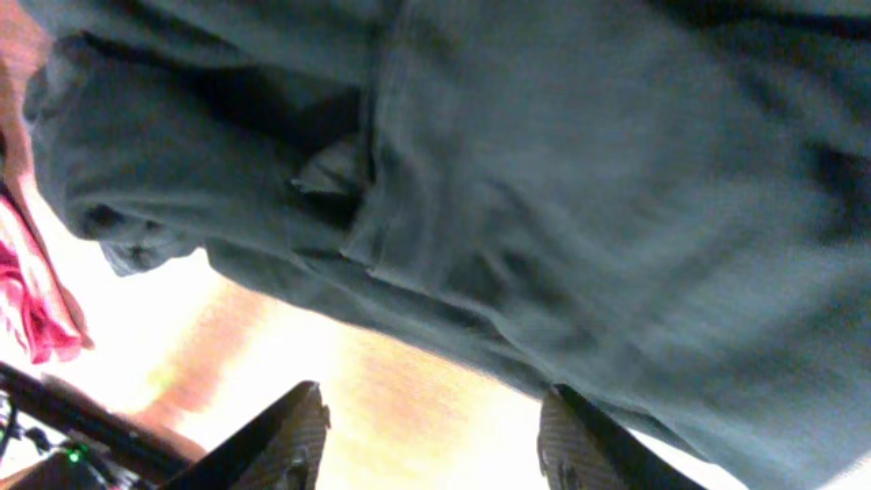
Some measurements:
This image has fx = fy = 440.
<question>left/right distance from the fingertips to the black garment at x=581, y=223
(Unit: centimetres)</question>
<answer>right: 5.4cm</answer>
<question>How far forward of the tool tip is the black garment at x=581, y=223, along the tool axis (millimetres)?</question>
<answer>about 76mm</answer>
